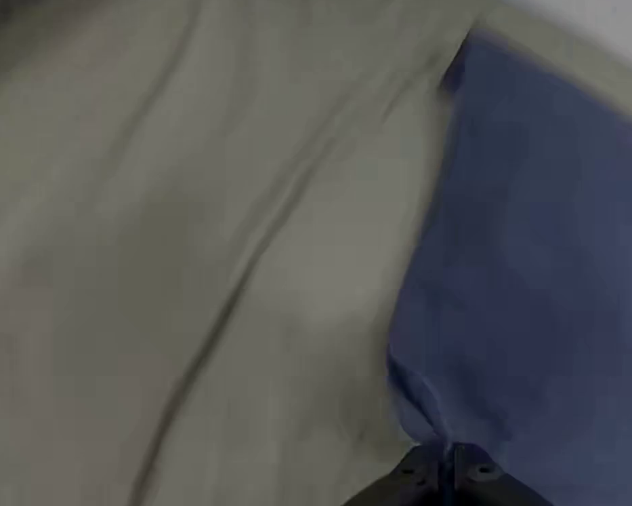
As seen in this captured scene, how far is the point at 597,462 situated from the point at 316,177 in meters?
0.217

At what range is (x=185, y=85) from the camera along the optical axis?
24.5 cm

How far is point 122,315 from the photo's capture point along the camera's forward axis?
163mm

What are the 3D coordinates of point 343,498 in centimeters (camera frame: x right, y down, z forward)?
(0.5, 9.4, 13.1)

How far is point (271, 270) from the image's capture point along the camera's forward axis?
0.181 m

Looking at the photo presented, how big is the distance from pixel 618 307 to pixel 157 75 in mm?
343

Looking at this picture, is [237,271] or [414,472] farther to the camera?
[237,271]

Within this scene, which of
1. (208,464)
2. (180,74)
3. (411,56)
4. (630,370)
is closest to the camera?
(208,464)

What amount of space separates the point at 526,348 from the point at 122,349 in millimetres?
192

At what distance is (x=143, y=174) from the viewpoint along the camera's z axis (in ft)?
0.668

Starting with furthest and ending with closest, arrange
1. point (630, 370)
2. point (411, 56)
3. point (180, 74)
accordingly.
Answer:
point (411, 56) → point (180, 74) → point (630, 370)

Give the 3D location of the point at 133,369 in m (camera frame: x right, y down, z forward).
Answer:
(-0.080, 0.045, 0.152)

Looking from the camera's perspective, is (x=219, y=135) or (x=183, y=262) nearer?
(x=183, y=262)

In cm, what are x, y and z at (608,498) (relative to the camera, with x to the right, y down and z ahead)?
(14.1, 12.8, 12.8)

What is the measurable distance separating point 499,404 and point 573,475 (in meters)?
0.056

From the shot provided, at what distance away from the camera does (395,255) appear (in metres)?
0.191

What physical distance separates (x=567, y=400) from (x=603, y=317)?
60mm

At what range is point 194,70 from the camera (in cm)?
25.4

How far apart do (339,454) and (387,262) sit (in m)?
0.093

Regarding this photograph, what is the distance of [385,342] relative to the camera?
167 mm

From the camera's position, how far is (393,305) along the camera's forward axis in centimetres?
17.7

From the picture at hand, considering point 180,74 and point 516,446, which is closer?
point 516,446

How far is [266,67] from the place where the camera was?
0.860 feet
